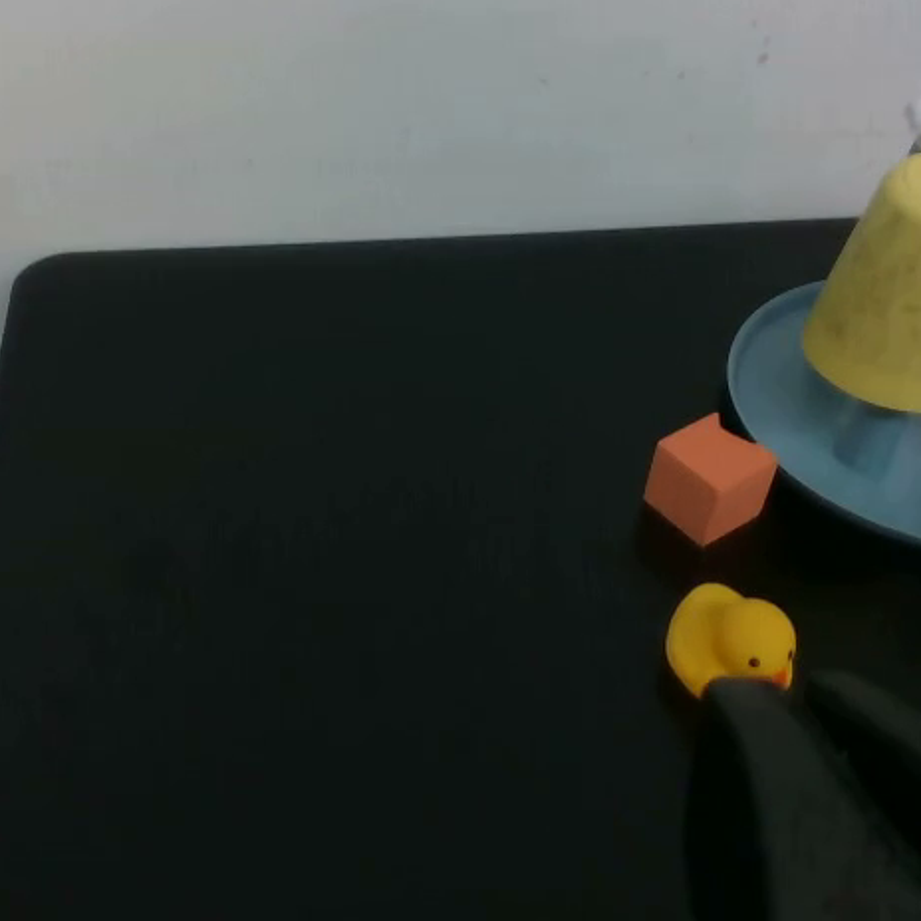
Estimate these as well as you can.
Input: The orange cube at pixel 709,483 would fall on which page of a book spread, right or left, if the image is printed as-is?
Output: Right
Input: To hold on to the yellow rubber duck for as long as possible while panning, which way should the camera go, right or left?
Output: Right
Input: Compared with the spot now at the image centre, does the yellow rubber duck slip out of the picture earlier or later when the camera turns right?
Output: Later
